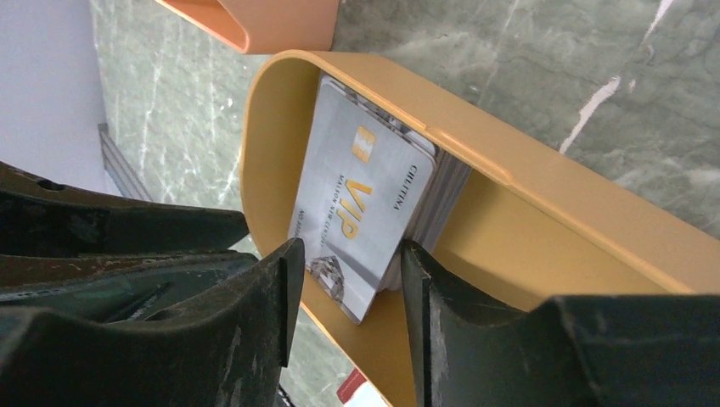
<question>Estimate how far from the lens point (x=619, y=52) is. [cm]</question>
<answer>The camera is separated from point (x=619, y=52) by 9.7 centimetres.</answer>
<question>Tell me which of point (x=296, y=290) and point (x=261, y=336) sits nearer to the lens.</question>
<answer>Of point (x=296, y=290) and point (x=261, y=336), the shallower in depth is point (x=261, y=336).</answer>
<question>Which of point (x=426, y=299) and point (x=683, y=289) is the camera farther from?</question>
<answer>Between point (x=426, y=299) and point (x=683, y=289), the one lying at greater depth is point (x=426, y=299).</answer>
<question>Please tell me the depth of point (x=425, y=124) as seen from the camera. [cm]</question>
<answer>Point (x=425, y=124) lies at roughly 9.4 centimetres from the camera.</answer>
